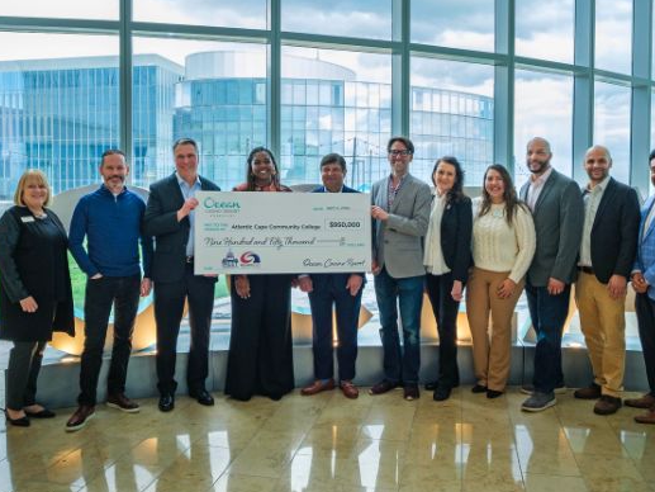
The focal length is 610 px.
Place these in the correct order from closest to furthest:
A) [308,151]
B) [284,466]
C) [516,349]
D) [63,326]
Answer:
1. [284,466]
2. [63,326]
3. [516,349]
4. [308,151]

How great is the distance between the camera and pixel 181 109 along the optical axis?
4679 mm

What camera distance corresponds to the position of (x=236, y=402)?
3611 millimetres

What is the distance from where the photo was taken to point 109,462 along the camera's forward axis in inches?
106

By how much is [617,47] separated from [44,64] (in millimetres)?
5591

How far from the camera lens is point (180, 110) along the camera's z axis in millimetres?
4674

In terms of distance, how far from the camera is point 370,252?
12.1ft

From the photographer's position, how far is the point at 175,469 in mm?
2620

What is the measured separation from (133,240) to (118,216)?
16cm

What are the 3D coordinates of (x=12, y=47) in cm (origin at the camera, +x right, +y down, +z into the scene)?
(-231, -145, 428)

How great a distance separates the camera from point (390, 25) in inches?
208

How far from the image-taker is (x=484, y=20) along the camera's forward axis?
5737 millimetres

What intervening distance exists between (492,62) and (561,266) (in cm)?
283

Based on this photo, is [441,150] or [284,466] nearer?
[284,466]

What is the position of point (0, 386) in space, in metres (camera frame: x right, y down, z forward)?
(-2.16, 0.93, 3.86)

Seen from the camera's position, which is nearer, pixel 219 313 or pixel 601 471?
pixel 601 471

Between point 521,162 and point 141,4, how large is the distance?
147 inches

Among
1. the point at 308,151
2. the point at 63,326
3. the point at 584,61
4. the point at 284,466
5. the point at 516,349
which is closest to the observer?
the point at 284,466

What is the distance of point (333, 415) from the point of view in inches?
135

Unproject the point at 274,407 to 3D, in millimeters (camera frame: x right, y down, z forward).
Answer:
(-313, 945, 3539)

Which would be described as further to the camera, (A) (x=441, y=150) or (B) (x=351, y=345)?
(A) (x=441, y=150)

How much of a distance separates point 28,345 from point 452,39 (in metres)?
4.31

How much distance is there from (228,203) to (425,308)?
1.61m
